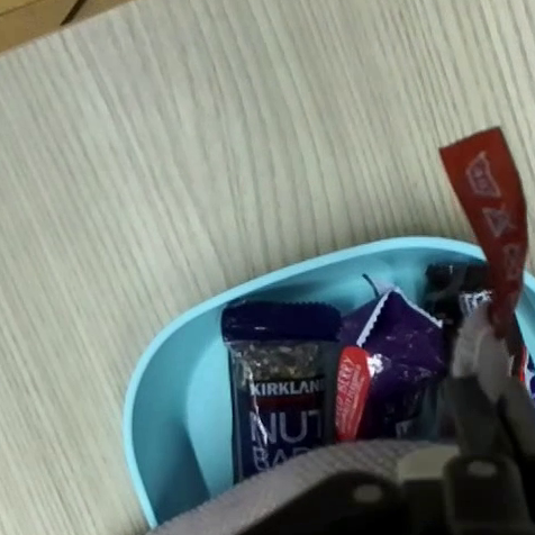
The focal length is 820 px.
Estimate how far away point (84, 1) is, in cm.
104.8
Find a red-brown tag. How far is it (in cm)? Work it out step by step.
Position in the image: (493, 214)
Edges: (470, 136), (520, 294)
Apparent span = sqrt((520 - 470)**2 + (294 - 136)**2) = 166 px
Real span ~ 3.5 cm
Distance from the camera = focal length * real span / apparent span = 820 * 3.5 / 166 = 17.3 cm
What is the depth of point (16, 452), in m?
0.384
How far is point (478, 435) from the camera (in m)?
0.143
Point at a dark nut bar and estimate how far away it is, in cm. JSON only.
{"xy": [286, 388], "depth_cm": 32.2}
